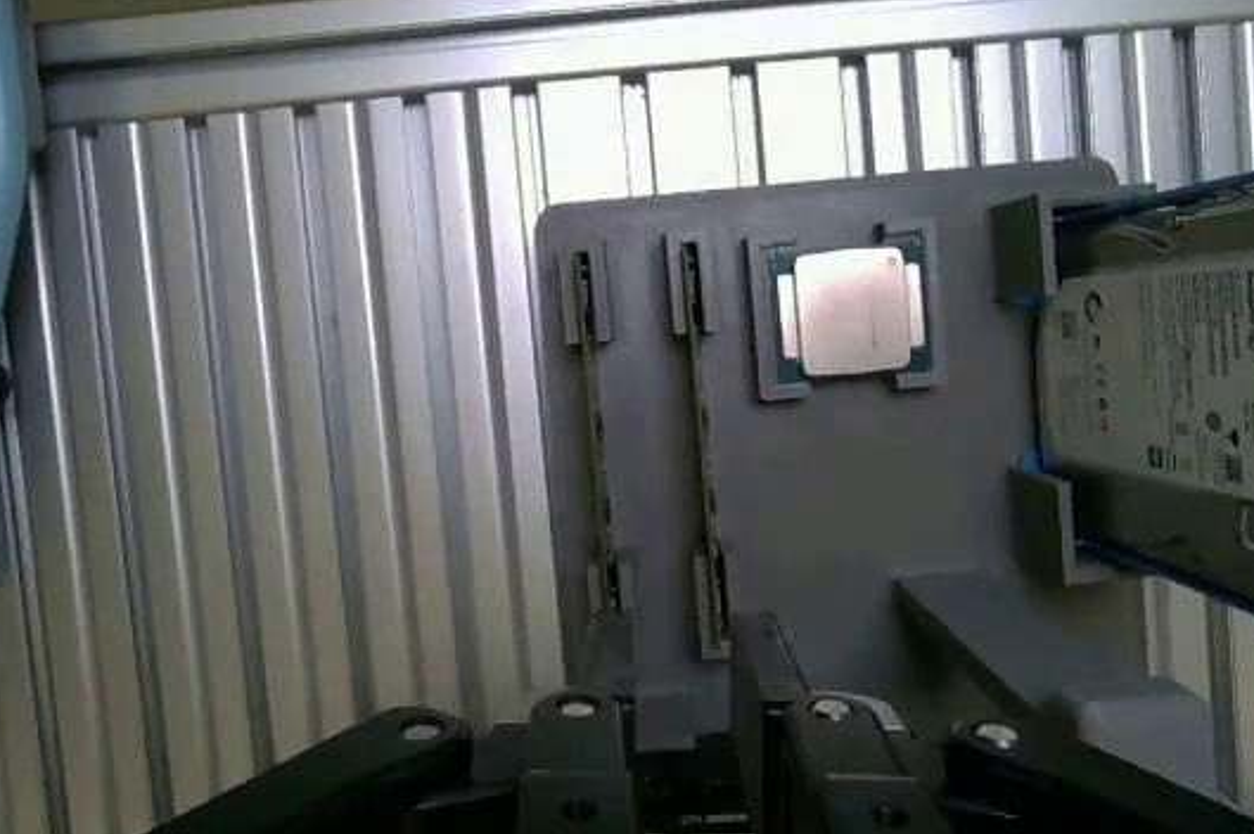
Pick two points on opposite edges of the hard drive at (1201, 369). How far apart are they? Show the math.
True size ≈ 10.2 cm
Edge pixels: (1201, 197), (1201, 584)
Size in the image = 584 - 197 = 387 px
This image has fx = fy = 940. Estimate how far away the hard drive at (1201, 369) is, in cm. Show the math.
Depth = focal length × true size / size in the image = 940 × 10.2 / 387 = 24.8 cm
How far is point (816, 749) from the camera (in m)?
0.10
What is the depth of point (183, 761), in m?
0.35
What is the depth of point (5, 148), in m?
0.29
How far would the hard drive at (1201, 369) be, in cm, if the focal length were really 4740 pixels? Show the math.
Depth = focal length × true size / size in the image = 4740 × 10.2 / 387 = 124.9 cm
